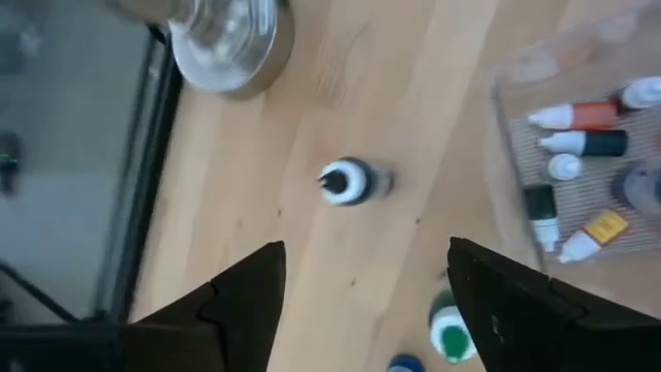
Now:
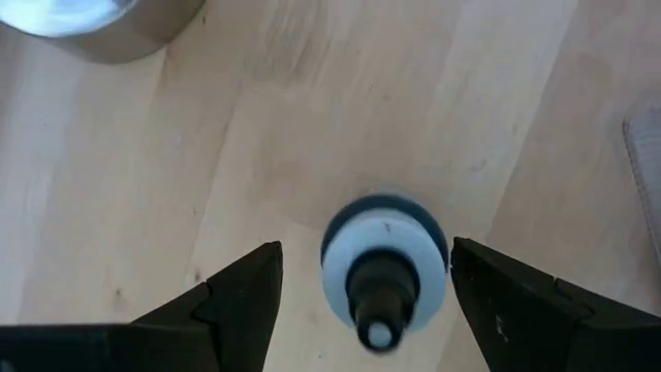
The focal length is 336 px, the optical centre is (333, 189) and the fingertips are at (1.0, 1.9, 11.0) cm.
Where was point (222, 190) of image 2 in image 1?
[292, 166]
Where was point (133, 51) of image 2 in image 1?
[249, 95]
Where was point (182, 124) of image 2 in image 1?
[273, 133]
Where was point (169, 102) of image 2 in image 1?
[267, 123]
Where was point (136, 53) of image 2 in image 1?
[250, 95]
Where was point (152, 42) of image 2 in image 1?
[258, 89]
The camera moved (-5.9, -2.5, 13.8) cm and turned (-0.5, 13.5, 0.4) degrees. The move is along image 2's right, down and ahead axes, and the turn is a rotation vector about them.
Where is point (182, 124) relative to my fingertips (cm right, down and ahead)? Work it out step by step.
Match in image 1: (273, 133)
Lens distortion: small
With the camera's turn undone = (273, 133) rotated by (0.5, -13.5, -0.4) degrees = (185, 126)
Parallax in x = 185 − 182 = 3 px, too small to triangulate
Depth by eye ≈ 18.0 cm
Right of the camera = (x − centre x) × depth ÷ focal length = (182 − 333) × 18.0 ÷ 336 = -8.1 cm
Down from the camera = (y − centre y) × depth ÷ focal length = (124 − 189) × 18.0 ÷ 336 = -3.5 cm
From the fingertips = (right, down, depth) − fingertips = (-8.1, -3.5, 18.0) − (1.0, 1.9, 11.0) = (-9.1, -5.4, 7.0) cm
Between the fingers? no
